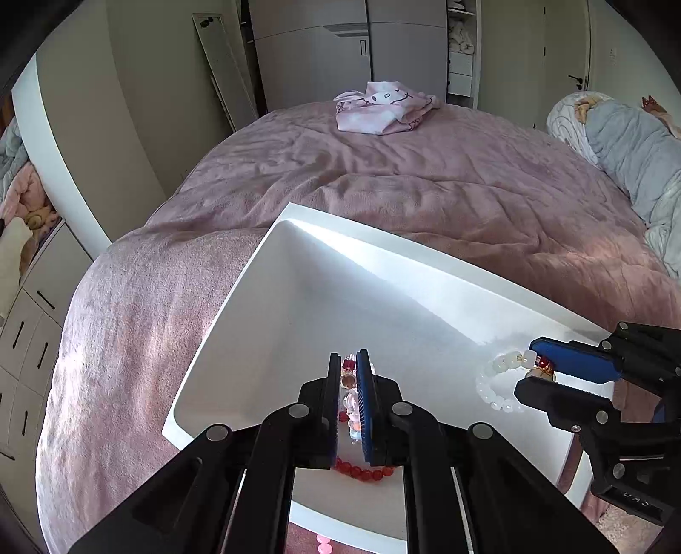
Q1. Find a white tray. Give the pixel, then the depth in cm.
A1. (383,252), 16.3 centimetres

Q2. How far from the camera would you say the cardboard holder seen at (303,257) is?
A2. This photo doesn't show any cardboard holder.

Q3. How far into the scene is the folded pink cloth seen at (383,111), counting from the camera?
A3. The folded pink cloth seen at (383,111) sits about 57.5 centimetres away.

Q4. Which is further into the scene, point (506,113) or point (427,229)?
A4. The farther one is point (506,113).

